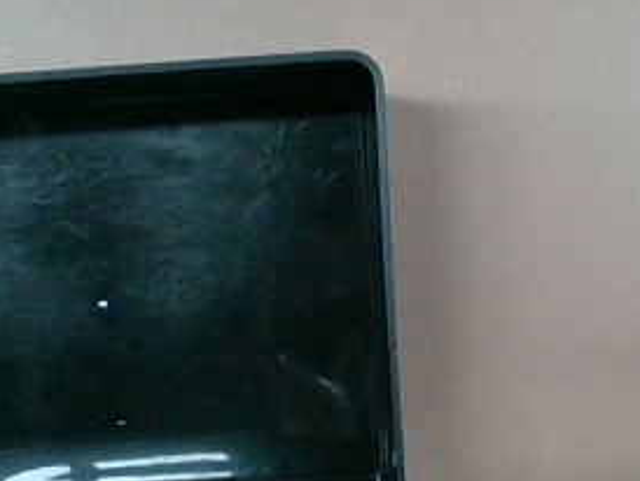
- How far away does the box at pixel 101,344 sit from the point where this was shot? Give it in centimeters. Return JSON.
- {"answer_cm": 49.6}
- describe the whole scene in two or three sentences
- A corner of a shiny black tray with a raised rim fills the left and middle of the view, resting on a plain pinkish-beige surface. The inside of the tray looks empty apart from scuffs, a couple of tiny bright specks and some light reflections near the bottom.
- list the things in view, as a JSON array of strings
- ["black tray", "pinkish-beige surface"]
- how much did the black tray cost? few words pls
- Can't tell from a photo.
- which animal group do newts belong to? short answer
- Amphibians.
